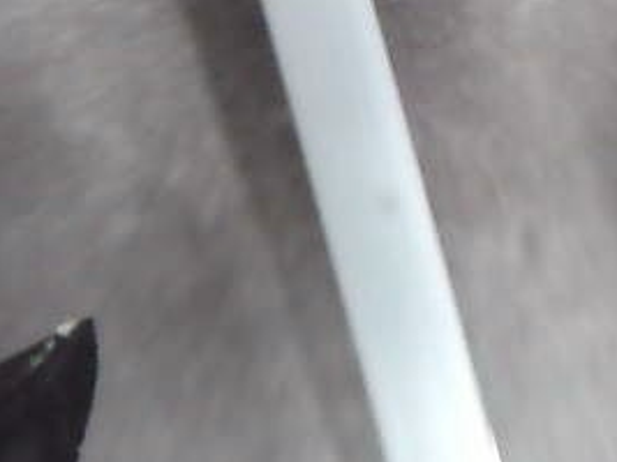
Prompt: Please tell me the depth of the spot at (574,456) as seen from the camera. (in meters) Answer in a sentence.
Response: Measured from the camera, the spot at (574,456) is 0.193 meters away.

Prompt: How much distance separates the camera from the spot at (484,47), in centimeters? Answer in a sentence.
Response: In camera coordinates, the spot at (484,47) has a depth of 20.1 centimeters.

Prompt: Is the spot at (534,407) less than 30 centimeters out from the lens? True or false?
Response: True.

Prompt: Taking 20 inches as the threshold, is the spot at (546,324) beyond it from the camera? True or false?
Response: False.

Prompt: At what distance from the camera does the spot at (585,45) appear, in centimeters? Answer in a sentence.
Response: The depth of the spot at (585,45) is 20.1 centimeters.

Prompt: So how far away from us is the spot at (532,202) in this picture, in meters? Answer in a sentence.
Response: From the lens, the spot at (532,202) is about 0.198 meters away.

